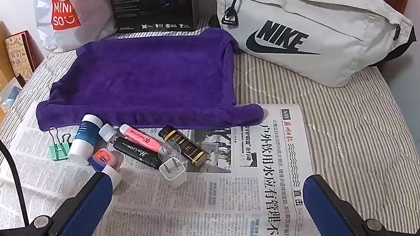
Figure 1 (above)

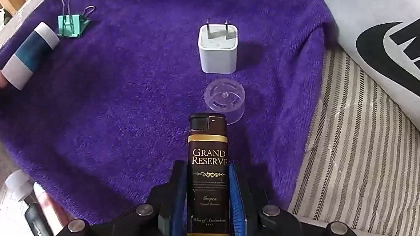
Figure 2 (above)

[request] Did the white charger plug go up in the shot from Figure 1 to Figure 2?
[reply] Yes.
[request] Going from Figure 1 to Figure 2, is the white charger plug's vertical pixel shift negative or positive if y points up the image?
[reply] Positive.
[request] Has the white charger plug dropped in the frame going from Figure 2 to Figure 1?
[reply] Yes.
